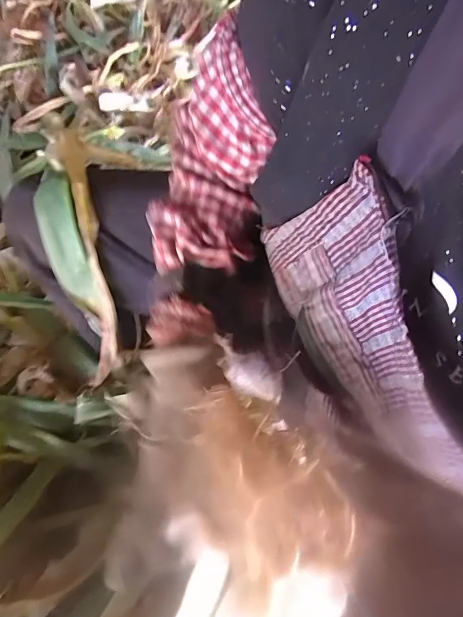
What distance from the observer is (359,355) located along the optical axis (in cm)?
23.8

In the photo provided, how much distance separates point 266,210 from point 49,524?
0.49 m

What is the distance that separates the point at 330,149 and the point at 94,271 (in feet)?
1.01

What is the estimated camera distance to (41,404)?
513 millimetres

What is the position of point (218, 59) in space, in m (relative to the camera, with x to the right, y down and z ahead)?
(-0.008, -0.164, 0.253)

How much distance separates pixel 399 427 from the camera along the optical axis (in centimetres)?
23.2

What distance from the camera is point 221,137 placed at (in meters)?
0.29

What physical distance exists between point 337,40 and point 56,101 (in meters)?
1.03

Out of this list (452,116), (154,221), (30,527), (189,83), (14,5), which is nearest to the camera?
(452,116)

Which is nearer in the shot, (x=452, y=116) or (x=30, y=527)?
(x=452, y=116)

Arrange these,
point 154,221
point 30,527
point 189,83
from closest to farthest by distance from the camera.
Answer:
point 154,221 < point 30,527 < point 189,83

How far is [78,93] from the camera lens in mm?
978

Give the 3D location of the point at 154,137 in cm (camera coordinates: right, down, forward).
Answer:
(-17.6, -39.4, 88.5)

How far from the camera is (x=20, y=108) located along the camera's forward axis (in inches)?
43.17

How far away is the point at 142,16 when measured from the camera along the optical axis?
3.872 ft

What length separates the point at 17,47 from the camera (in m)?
1.15

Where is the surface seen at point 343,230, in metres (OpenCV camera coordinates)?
(0.064, -0.045, 0.222)

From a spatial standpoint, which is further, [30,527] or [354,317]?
[30,527]

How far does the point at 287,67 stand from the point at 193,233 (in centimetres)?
13.5

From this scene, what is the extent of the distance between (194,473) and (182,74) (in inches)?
43.09

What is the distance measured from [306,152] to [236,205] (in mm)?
114

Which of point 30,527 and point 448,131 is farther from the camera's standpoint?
point 30,527

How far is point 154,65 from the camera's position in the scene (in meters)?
1.06
